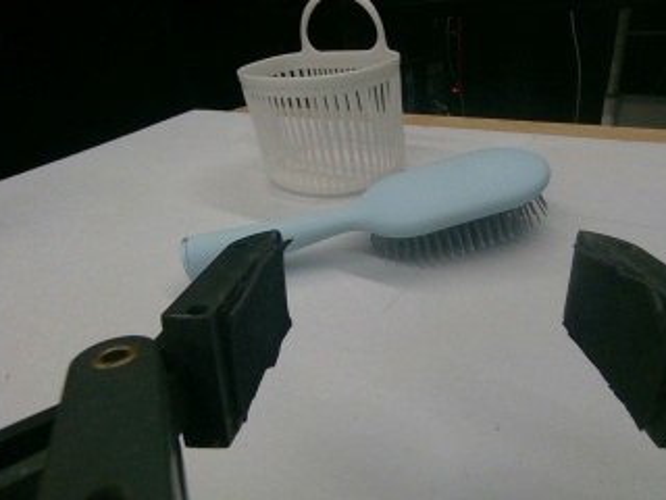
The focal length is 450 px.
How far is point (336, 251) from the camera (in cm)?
29.3
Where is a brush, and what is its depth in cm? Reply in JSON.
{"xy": [460, 203], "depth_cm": 24.9}
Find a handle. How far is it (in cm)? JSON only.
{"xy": [379, 46], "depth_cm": 35.8}
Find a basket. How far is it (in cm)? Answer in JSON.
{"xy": [321, 96], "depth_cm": 31.2}
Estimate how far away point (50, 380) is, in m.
0.220
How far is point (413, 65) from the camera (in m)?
1.868
